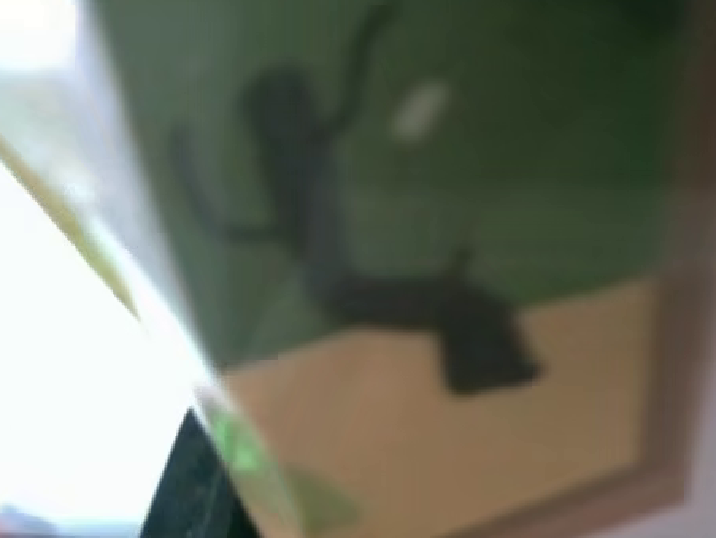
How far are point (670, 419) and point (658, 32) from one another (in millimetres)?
43

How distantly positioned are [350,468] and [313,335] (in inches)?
0.78

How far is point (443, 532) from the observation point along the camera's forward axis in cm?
8.2

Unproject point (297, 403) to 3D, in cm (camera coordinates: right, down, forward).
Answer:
(-0.6, 1.5, 6.9)

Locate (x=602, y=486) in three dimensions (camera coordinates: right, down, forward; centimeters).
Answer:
(3.0, 2.7, 7.8)

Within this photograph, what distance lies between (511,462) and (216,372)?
35 mm

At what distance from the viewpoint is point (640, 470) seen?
0.075 m

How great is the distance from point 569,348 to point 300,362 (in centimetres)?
2.7

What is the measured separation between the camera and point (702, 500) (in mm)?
89

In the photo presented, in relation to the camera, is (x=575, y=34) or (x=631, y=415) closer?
(x=575, y=34)

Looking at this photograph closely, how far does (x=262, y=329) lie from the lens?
6.4 centimetres

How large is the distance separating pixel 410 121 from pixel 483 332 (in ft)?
0.074

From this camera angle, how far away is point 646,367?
0.063 m

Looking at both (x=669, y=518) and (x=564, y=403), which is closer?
(x=564, y=403)

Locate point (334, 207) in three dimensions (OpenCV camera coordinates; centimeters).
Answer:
(-0.2, -0.6, 5.6)

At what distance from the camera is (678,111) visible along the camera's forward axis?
5.0 cm

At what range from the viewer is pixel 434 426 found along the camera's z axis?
0.069 m

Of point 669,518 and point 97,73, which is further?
point 669,518

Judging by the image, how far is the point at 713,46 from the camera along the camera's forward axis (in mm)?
47

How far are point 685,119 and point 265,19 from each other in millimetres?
35

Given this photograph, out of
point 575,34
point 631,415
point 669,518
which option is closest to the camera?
point 575,34

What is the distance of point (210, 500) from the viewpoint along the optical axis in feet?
0.277

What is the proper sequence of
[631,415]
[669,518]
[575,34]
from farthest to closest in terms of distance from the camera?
[669,518]
[631,415]
[575,34]
